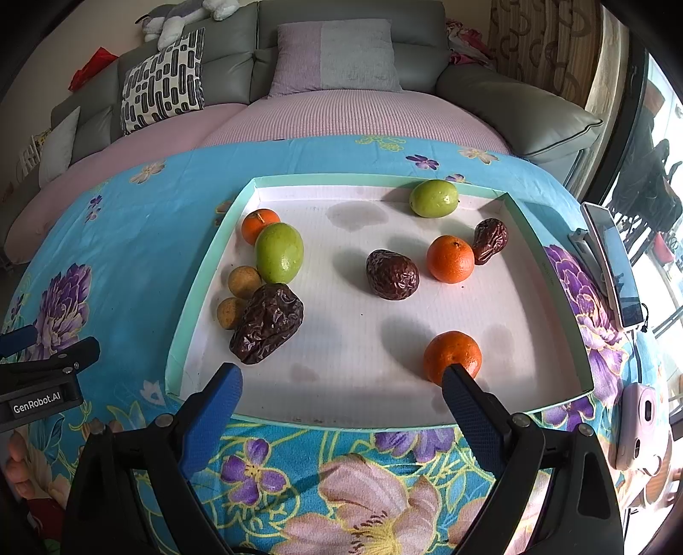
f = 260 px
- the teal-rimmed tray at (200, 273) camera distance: 18 cm
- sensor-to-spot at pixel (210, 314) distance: 19 cm
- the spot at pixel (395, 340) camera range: 17 cm
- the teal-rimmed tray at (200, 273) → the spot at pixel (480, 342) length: 22 cm
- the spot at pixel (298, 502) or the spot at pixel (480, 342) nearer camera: The spot at pixel (298, 502)
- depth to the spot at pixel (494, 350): 17 cm
